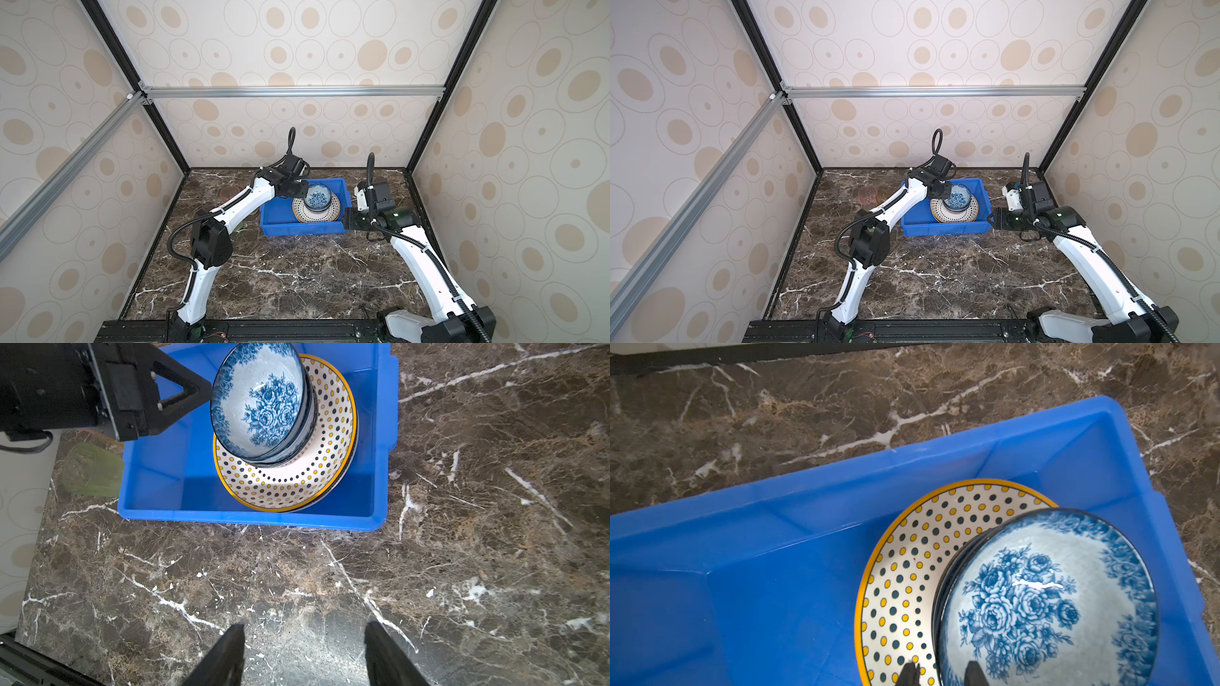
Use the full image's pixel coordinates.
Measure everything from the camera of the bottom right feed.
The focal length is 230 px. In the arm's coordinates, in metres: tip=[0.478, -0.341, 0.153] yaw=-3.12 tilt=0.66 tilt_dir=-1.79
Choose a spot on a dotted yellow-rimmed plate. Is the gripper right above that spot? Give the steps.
Dotted yellow-rimmed plate: pixel (902, 570)
Spot straight below the gripper: (934, 671)
Offset right in the picture ≈ -0.013 m
Offset up in the picture ≈ 0.048 m
Picture right, in the arm's axes = (cos(yaw), sin(yaw)) = (cos(-3.12), sin(-3.12)) = (-1.000, -0.022)
Picture up, in the arm's axes = (-sin(yaw), cos(yaw)) = (0.022, -1.000)
Move = offset right × picture right + offset up × picture up = -0.013 × (-1.000, -0.022) + 0.048 × (0.022, -1.000) = (0.014, -0.048) m
Target = tip + move = (0.478, -0.341) + (0.014, -0.048) = (0.492, -0.389) m
Distance to move = √(0.014² + (-0.048)²) = 0.050 m
Lined up (within 0.02 m)? 0.050 ≥ 0.02, so no
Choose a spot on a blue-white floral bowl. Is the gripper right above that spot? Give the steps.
Blue-white floral bowl: pixel (1043, 610)
Spot straight below the gripper: (934, 671)
Offset right in the picture ≈ 0.081 m
Offset up in the picture ≈ 0.019 m
Picture right, in the arm's axes = (cos(yaw), sin(yaw)) = (cos(-3.12), sin(-3.12)) = (-1.000, -0.022)
Picture up, in the arm's axes = (-sin(yaw), cos(yaw)) = (0.022, -1.000)
Move = offset right × picture right + offset up × picture up = 0.081 × (-1.000, -0.022) + 0.019 × (0.022, -1.000) = (-0.081, -0.021) m
Target = tip + move = (0.478, -0.341) + (-0.081, -0.021) = (0.397, -0.362) m
Distance to move = √((-0.081)² + (-0.021)²) = 0.084 m
Lined up (within 0.02 m)? 0.084 ≥ 0.02, so no
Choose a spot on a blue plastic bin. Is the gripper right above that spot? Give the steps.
Blue plastic bin: pixel (754, 589)
Spot straight below the gripper: (934, 671)
Offset right in the picture ≈ -0.136 m
Offset up in the picture ≈ 0.035 m
Picture right, in the arm's axes = (cos(yaw), sin(yaw)) = (cos(-3.12), sin(-3.12)) = (-1.000, -0.022)
Picture up, in the arm's axes = (-sin(yaw), cos(yaw)) = (0.022, -1.000)
Move = offset right × picture right + offset up × picture up = -0.136 × (-1.000, -0.022) + 0.035 × (0.022, -1.000) = (0.137, -0.032) m
Target = tip + move = (0.478, -0.341) + (0.137, -0.032) = (0.615, -0.373) m
Distance to move = √(0.137² + (-0.032)²) = 0.141 m
Lined up (within 0.02 m)? 0.141 ≥ 0.02, so no
